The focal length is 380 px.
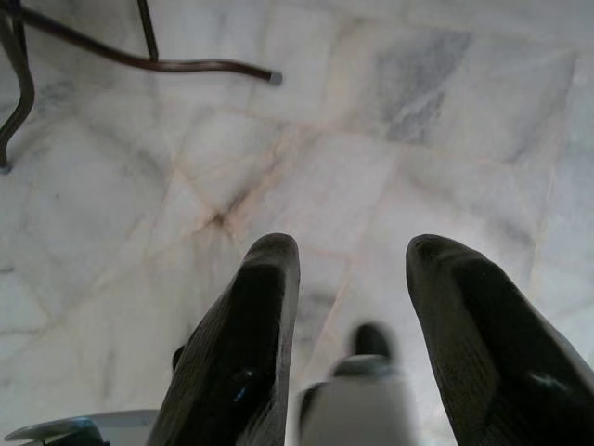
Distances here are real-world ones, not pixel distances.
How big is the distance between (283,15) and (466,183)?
54.2 cm

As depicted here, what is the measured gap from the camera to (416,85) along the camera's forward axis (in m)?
0.722

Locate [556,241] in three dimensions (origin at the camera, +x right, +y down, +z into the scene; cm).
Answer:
(43.0, 3.7, 61.9)

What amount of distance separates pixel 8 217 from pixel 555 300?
111.5 cm

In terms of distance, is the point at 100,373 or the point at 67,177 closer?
the point at 100,373

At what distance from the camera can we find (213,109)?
794mm

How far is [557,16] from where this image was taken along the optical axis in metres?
0.732

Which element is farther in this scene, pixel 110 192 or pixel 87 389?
pixel 110 192

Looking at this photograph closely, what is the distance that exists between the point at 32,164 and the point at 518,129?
1036mm

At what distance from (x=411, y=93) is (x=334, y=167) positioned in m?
0.209

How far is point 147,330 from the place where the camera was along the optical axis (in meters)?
0.706

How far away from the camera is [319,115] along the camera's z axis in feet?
2.431

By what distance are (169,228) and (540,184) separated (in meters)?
0.690

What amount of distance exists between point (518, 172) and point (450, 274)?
0.685m

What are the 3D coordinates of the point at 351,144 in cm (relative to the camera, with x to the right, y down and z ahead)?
(10.1, -14.2, 71.4)

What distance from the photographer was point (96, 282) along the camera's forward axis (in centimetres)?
75.1

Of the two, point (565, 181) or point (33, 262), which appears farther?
point (33, 262)

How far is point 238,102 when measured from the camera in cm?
78.5

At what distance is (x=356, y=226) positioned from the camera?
67.7cm

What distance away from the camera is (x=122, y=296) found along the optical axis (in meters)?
0.731

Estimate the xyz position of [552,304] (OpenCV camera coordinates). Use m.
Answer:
(0.411, 0.138, 0.599)
